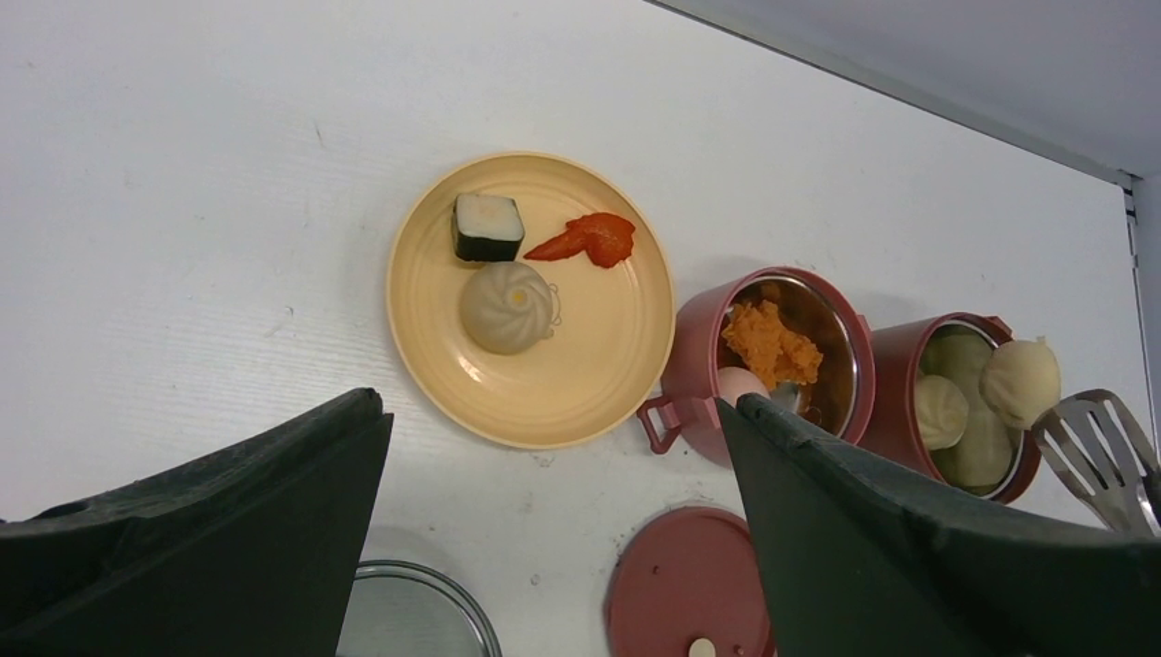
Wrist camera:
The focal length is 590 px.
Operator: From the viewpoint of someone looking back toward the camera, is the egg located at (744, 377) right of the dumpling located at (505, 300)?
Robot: No.
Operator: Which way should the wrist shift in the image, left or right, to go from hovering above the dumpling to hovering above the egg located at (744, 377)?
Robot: Right.
